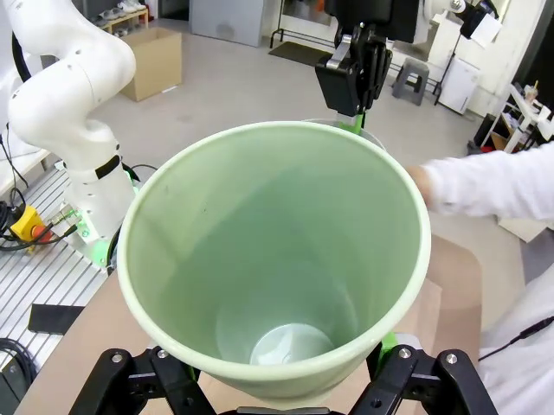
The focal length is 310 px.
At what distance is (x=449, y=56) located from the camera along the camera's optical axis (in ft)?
9.457

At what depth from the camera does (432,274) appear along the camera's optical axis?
51.1 cm

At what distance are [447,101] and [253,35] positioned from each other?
2360mm

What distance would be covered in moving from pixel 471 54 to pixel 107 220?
3.781m

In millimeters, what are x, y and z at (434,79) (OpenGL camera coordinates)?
(1854, 1649, -3157)

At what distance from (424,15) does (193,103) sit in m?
2.442

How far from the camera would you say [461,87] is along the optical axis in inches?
111.00

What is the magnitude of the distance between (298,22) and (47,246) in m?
3.802

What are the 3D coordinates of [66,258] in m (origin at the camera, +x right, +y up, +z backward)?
(-0.469, -0.091, -0.577)

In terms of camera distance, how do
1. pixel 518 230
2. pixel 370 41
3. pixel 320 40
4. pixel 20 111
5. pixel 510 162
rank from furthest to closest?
pixel 320 40, pixel 518 230, pixel 510 162, pixel 20 111, pixel 370 41

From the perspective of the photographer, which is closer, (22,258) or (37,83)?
(37,83)

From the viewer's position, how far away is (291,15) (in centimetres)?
332.5

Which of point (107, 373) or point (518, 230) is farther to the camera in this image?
point (518, 230)

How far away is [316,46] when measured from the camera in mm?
3501

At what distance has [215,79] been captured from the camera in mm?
2664

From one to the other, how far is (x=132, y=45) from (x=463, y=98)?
335.7cm

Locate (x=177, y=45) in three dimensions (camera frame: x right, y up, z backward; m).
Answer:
(-0.838, 1.429, -2.235)

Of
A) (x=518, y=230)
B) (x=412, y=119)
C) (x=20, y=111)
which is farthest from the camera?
(x=412, y=119)

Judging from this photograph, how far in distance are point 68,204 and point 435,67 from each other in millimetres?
3798

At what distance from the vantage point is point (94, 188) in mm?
520

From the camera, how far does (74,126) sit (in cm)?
40.9

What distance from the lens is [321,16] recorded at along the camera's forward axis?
3199 millimetres

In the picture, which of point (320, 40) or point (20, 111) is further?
point (320, 40)
